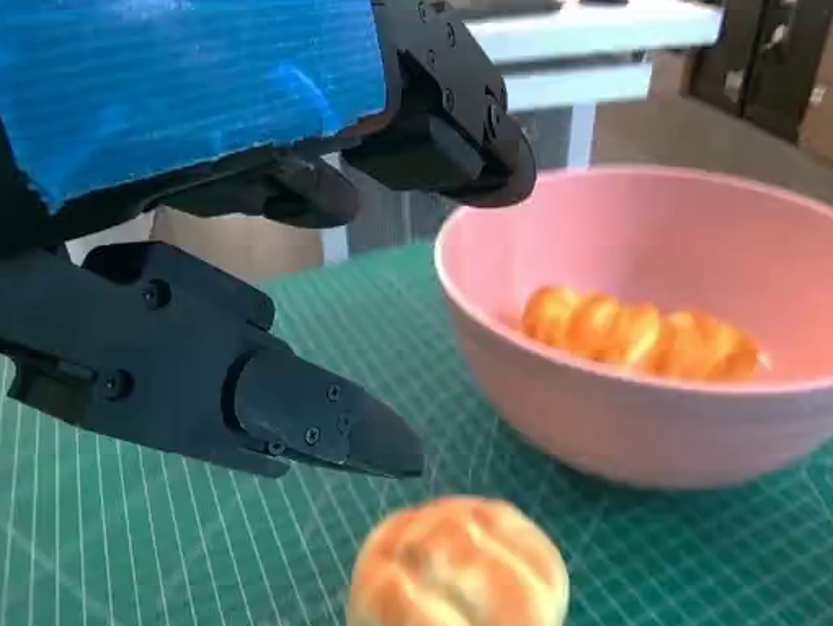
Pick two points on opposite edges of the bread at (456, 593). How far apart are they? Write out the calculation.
Real size ≈ 7.4 cm
Endpoints: (350, 593), (569, 593)
Size in the image = 569 - 350 = 219 px
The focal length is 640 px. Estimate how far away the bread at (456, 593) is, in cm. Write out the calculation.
Distance from the camera = focal length × real size / size in the image = 640 × 7.4 / 219 = 21.6 cm
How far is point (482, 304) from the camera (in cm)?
31.0
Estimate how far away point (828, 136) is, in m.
2.24
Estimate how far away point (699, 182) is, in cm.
33.6
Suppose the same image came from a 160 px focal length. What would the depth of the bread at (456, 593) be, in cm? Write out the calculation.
Distance from the camera = focal length × real size / size in the image = 160 × 7.4 / 219 = 5.4 cm
